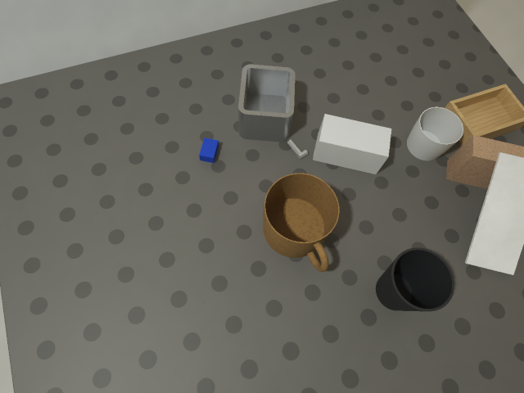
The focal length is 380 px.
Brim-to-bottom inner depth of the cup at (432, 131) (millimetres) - 59 millimetres
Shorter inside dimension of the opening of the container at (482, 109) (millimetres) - 65 millimetres
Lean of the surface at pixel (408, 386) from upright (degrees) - 90°
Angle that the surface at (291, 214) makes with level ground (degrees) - 0°
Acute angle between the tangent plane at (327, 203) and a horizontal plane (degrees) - 88°
